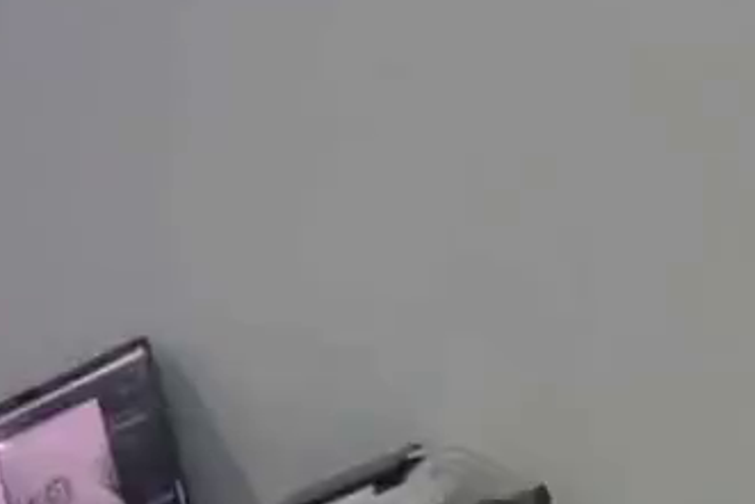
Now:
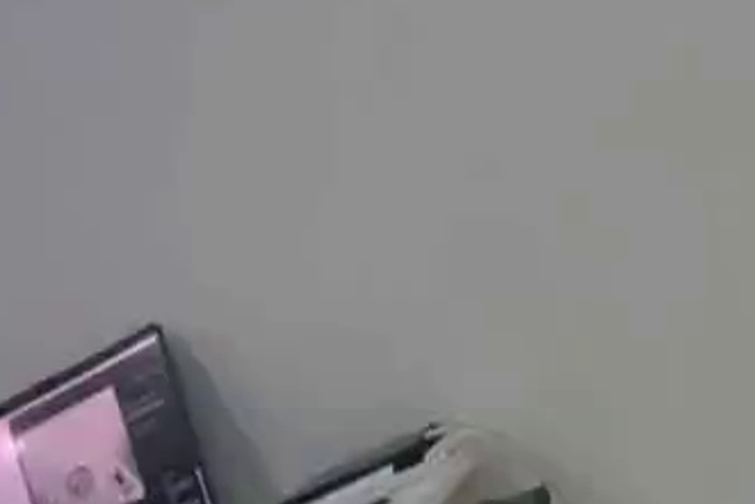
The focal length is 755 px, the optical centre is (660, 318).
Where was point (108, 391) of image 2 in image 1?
[91, 403]
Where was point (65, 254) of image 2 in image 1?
[54, 265]
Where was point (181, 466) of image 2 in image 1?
[161, 480]
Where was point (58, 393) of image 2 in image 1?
[40, 404]
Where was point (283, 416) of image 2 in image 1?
[267, 432]
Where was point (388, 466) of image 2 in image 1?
[369, 486]
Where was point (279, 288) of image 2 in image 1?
[267, 306]
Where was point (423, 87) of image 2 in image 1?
[416, 114]
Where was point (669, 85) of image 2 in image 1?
[658, 121]
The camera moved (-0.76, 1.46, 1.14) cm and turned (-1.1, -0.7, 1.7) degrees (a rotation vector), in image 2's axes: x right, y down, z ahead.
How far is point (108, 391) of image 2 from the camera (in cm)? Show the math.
Same point in image 1: (91, 403)
Lens distortion: small
Without the rotation = (91, 403) rotated by (1.1, 0.7, -1.7) degrees = (109, 404)
Shift in y = 404 − 391 = 13 px
Pixels from centre = 404 − 318 = 86 px
Depth = (focal length × move down − pixels from centre × move ahead) / shift = (755 × 1.46 − 86 × 1.14) / 13 = (1102.3 − 98.04) / 13 = 1004.26 / 13 = 77.3 cm
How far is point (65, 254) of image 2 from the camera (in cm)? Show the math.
Same point in image 1: (54, 265)
Lens distortion: too large to triangulate
Estimated depth ≈ 77.5 cm
